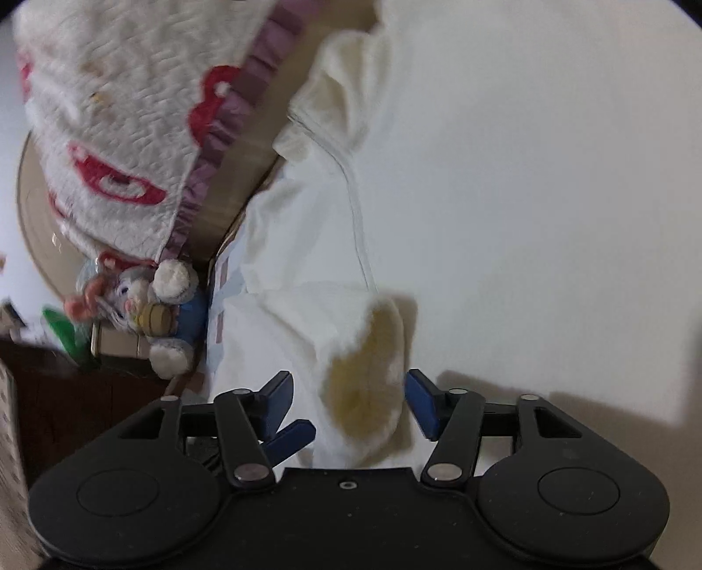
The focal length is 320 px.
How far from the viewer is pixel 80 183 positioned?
1.760 feet

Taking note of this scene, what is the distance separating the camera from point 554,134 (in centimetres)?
11.1

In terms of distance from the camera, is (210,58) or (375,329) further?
(210,58)

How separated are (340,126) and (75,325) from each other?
1.04 m

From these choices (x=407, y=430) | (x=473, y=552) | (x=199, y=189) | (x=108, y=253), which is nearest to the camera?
(x=473, y=552)

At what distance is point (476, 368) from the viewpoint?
14.7cm

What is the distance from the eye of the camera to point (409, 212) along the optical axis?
0.20 metres

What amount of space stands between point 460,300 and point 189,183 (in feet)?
1.75

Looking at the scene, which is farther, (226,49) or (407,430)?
(226,49)

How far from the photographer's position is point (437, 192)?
18.2 centimetres

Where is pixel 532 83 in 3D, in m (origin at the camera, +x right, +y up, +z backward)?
(0.092, 0.110, -0.115)

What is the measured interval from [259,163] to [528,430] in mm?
583

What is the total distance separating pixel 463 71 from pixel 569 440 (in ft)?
0.67

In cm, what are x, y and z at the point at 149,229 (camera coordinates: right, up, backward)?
(-51.4, 20.1, -73.2)

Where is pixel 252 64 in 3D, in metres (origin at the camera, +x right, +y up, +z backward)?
(-0.118, 0.304, -0.318)

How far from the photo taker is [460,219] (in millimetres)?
166

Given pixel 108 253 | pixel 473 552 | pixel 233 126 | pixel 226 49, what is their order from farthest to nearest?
pixel 108 253
pixel 233 126
pixel 226 49
pixel 473 552

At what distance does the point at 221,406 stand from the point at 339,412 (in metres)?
0.10

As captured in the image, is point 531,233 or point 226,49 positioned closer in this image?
point 531,233

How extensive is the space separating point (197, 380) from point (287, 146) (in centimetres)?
69.1

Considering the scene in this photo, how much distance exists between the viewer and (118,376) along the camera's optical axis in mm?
711

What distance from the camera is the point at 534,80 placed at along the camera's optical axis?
114 millimetres

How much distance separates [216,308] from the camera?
30.64 inches
